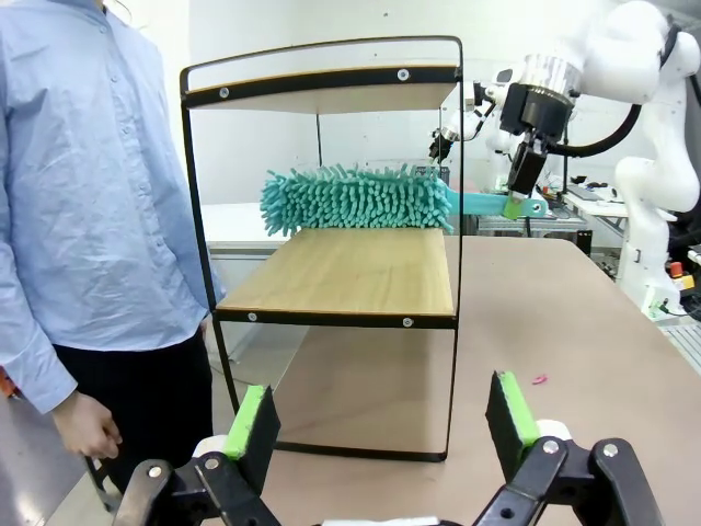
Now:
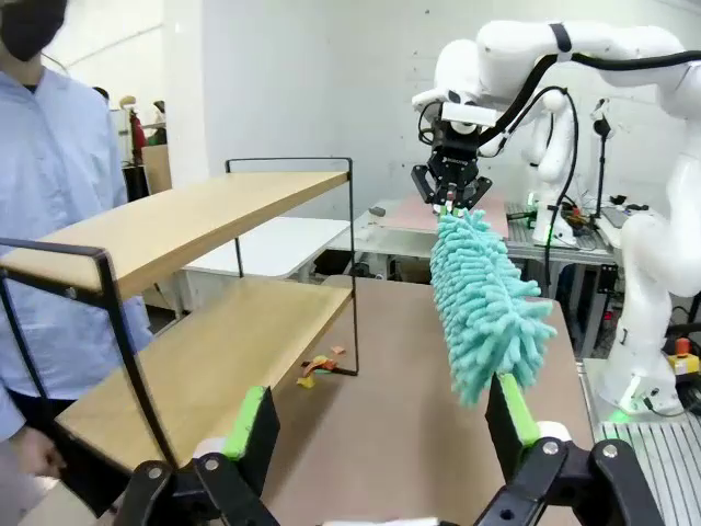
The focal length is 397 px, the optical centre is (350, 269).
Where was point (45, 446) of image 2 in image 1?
[101, 416]
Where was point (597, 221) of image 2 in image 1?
[565, 197]
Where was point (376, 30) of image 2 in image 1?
[337, 33]
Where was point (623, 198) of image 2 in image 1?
[583, 178]
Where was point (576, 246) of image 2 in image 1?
[553, 216]
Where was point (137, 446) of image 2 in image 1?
[350, 301]
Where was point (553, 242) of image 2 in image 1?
[532, 214]
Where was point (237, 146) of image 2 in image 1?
[218, 141]
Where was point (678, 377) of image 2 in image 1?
[680, 292]
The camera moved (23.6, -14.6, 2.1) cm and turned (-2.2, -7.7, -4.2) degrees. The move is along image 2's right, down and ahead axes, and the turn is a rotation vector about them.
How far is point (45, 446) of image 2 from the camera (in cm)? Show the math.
Same point in image 1: (101, 416)
Lens distortion: too large to triangulate
Depth ≈ 50.9 cm
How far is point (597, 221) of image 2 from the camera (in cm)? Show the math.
Same point in image 1: (565, 197)
Lens distortion: too large to triangulate
Depth ≈ 188.4 cm
